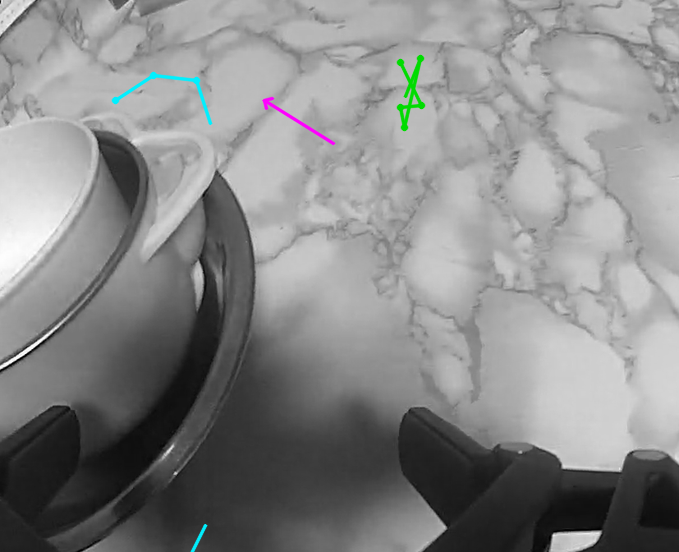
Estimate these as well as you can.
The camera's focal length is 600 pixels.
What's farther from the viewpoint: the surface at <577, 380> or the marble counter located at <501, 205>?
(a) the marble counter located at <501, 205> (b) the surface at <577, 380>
(a)
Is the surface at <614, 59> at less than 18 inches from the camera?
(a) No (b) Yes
(b)
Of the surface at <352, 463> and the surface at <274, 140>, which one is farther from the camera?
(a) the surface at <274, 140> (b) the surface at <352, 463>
(a)
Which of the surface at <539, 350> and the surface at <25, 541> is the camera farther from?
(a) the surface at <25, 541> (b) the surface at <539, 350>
(b)
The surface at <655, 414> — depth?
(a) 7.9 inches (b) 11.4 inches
(a)
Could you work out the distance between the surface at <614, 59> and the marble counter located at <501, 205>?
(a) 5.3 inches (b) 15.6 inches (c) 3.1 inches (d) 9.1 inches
(a)
